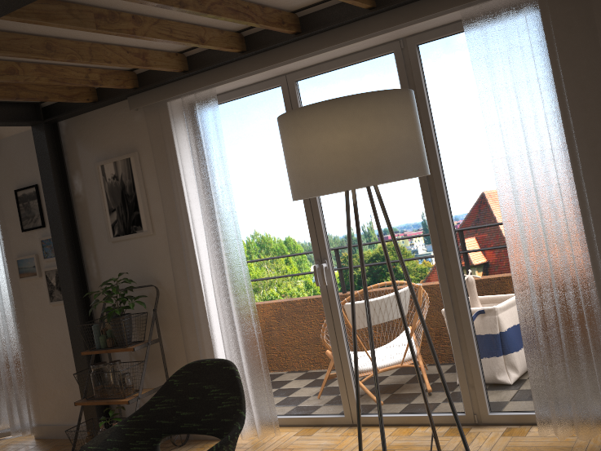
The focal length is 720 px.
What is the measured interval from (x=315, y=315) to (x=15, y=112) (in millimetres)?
2522

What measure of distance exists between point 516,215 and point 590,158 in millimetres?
461

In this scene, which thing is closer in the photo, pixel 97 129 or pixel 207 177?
pixel 207 177

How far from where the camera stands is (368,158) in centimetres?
215

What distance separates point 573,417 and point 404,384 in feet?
3.45

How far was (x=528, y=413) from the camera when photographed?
402 centimetres

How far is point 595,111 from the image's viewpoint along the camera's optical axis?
338cm

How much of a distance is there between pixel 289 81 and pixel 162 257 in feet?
4.86

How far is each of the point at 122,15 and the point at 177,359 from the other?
248 centimetres

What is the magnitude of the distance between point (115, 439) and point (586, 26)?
2841 millimetres

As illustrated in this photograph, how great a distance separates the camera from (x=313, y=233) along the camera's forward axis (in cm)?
456

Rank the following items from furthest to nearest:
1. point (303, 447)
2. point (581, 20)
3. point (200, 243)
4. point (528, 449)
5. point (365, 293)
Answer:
point (200, 243) > point (303, 447) > point (528, 449) > point (581, 20) > point (365, 293)

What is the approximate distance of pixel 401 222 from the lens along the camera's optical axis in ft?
14.0

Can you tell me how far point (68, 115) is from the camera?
506cm

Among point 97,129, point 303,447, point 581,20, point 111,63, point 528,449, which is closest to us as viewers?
point 581,20

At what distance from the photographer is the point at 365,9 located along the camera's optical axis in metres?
3.83

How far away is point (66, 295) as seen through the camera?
5226mm

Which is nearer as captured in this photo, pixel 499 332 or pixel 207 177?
pixel 499 332

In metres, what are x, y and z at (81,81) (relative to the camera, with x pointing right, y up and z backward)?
(-1.32, 0.86, -4.30)

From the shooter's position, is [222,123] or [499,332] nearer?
[499,332]

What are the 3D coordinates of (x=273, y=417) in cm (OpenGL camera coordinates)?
(-17, -119, -454)

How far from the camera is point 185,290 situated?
15.9 ft

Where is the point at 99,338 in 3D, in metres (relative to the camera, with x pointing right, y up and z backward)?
(-1.35, -0.76, -4.90)
